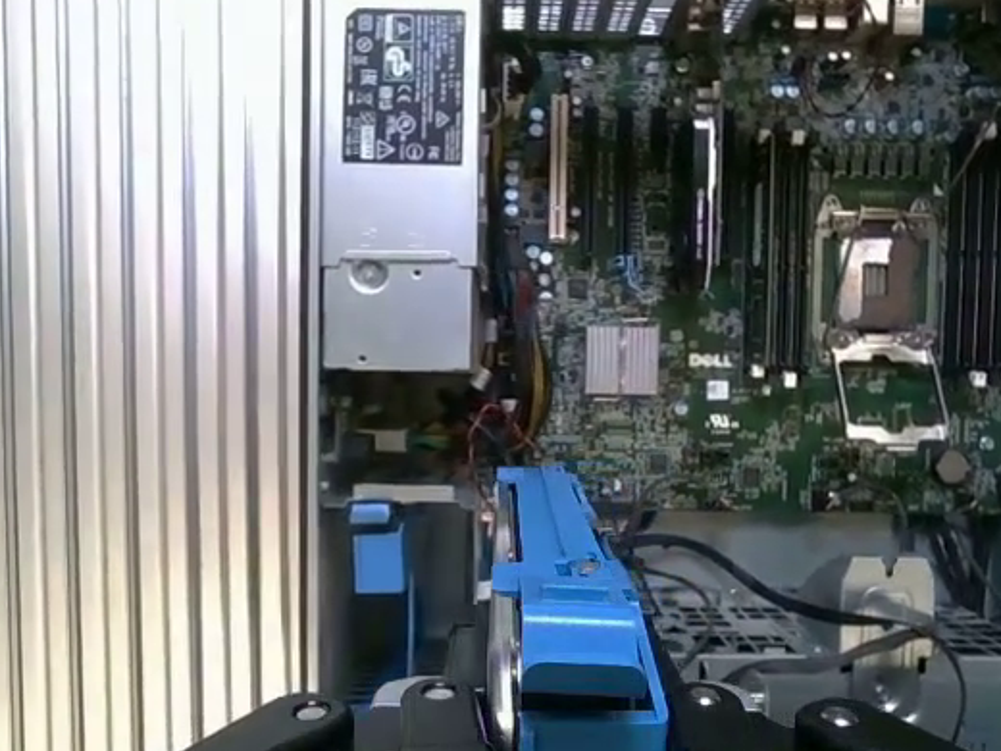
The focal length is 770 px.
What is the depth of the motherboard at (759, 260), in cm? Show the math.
Actual size ≈ 29.1 cm
Edge pixels: (755, 510), (763, 38)
Size in the image = √((763 - 755)² + (510 - 38)²) = 472 px
Distance from the camera = focal length × actual size / size in the image = 770 × 29.1 / 472 = 47.5 cm
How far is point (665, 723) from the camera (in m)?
0.098
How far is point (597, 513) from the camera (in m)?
0.473
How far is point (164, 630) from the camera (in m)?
0.513
